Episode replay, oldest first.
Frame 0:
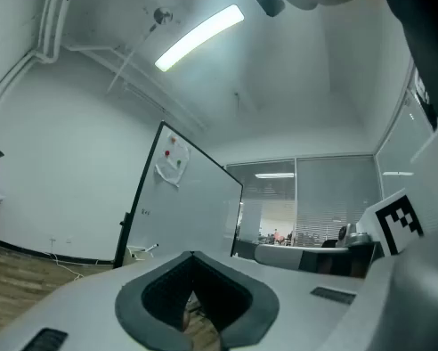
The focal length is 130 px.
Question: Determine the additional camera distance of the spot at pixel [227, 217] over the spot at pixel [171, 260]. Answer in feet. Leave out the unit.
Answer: 4.0

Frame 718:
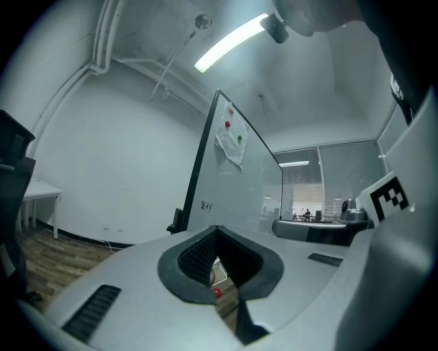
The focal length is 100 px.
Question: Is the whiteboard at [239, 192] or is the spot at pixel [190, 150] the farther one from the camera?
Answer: spot at pixel [190, 150]

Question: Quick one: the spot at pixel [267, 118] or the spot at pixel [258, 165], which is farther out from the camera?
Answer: spot at pixel [267, 118]

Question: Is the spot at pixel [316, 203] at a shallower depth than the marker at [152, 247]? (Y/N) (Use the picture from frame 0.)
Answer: N

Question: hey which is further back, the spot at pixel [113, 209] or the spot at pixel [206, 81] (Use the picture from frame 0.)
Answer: spot at pixel [206, 81]

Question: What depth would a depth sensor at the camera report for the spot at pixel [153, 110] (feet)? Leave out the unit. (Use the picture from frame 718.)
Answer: 5.6

